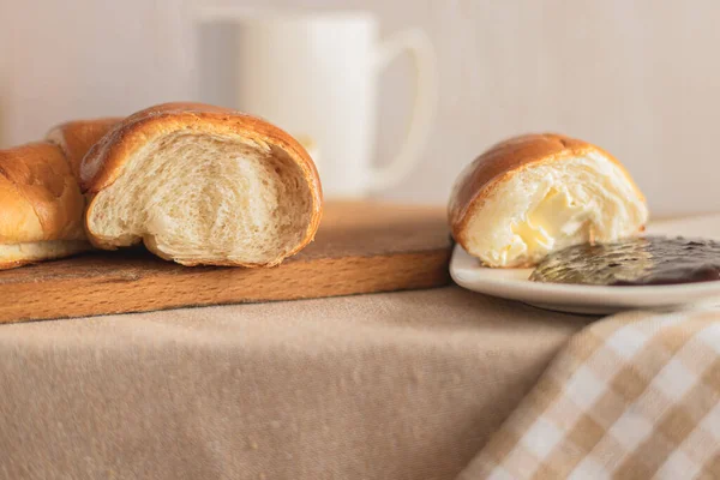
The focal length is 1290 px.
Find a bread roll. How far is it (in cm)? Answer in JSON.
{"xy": [201, 187], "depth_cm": 40.4}
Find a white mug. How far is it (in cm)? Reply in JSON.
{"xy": [331, 88], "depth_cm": 67.3}
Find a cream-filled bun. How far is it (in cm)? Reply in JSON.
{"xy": [541, 201], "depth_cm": 41.6}
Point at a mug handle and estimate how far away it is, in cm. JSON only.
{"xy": [419, 102], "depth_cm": 71.9}
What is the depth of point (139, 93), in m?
0.78
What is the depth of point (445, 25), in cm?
79.0
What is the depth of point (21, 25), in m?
0.75
